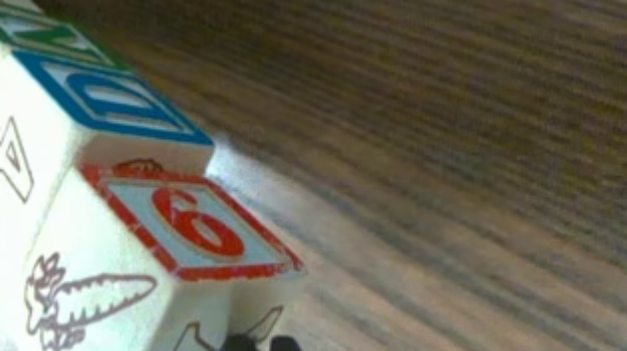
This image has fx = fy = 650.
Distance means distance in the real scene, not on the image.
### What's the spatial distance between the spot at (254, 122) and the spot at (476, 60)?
~0.049 metres.

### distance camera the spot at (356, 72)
~0.120 metres.

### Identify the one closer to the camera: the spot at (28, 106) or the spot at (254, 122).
The spot at (28, 106).

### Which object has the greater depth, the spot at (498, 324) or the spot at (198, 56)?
The spot at (198, 56).

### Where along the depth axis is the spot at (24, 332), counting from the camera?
~0.101 metres.

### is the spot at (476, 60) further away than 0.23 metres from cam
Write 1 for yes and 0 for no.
0

